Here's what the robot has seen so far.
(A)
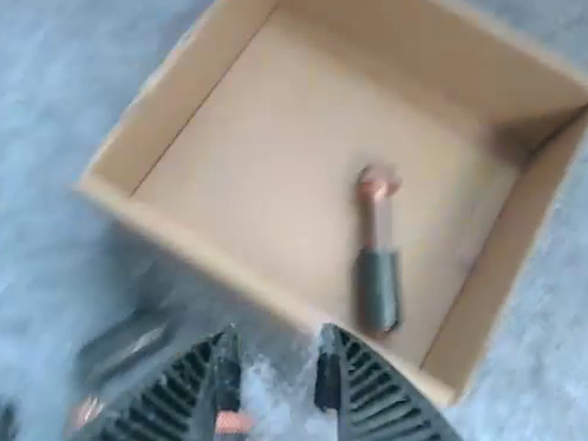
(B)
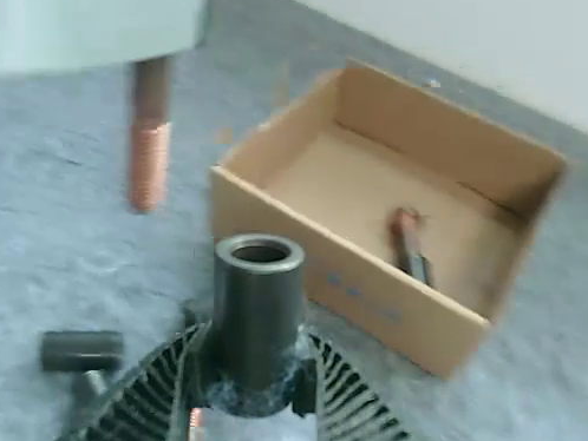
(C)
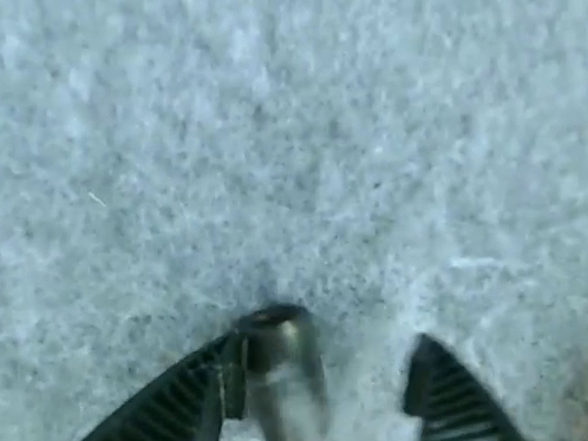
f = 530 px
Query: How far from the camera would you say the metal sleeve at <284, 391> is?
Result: about 0.115 m
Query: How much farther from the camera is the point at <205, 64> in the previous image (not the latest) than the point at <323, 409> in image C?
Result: 0.309 m
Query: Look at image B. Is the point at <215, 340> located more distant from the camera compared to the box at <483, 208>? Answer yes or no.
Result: no
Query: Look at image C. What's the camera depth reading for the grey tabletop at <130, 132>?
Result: about 0.117 m
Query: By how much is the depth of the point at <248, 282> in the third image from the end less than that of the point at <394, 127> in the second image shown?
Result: 0.190 m
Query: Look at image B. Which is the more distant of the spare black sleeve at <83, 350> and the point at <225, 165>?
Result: the point at <225, 165>
